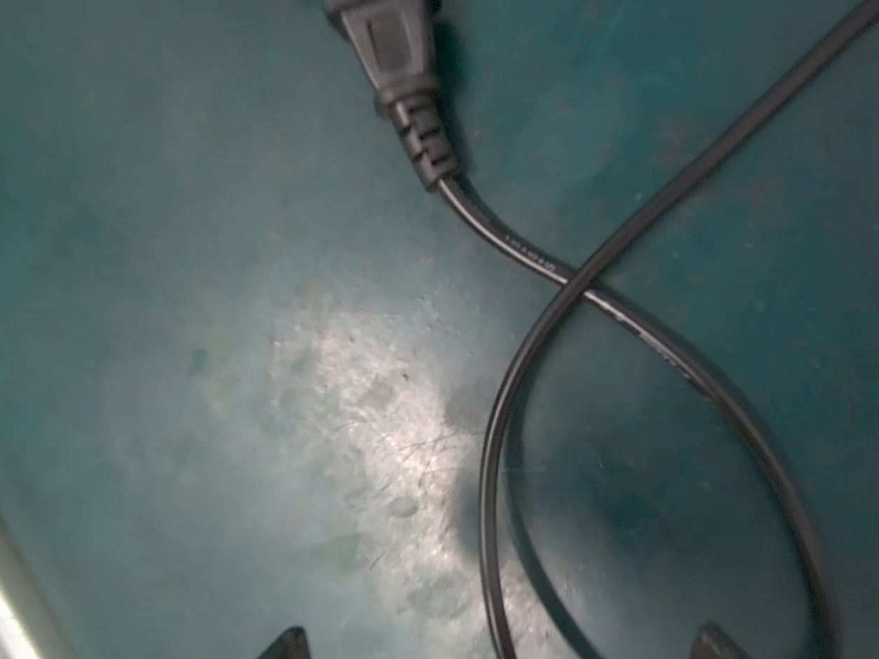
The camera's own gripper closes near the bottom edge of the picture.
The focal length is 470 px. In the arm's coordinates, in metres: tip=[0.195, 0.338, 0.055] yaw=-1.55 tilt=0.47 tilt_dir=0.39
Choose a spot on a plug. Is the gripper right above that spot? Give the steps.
Plug: at (381, 16)
Going straight down, the gripper lands at: (521, 570)
Gap right in the image ≈ -0.035 m
Gap up in the image ≈ 0.138 m
Image right, in the arm's axes = (cos(yaw), sin(yaw)) = (cos(-1.55), sin(-1.55)) = (0.021, -1.000)
Image up, in the arm's axes = (-sin(yaw), cos(yaw)) = (1.000, 0.021)
Move = gap right × image right + gap up × image up = -0.035 × (0.021, -1.000) + 0.138 × (1.000, 0.021) = (0.137, 0.038) m
Target = tip + move = (0.195, 0.338) + (0.137, 0.038) = (0.332, 0.376) m
Length of the move = √(0.137² + 0.038²) = 0.142 m
Lined up (within 0.02 m)? 0.142 ≥ 0.02, so no
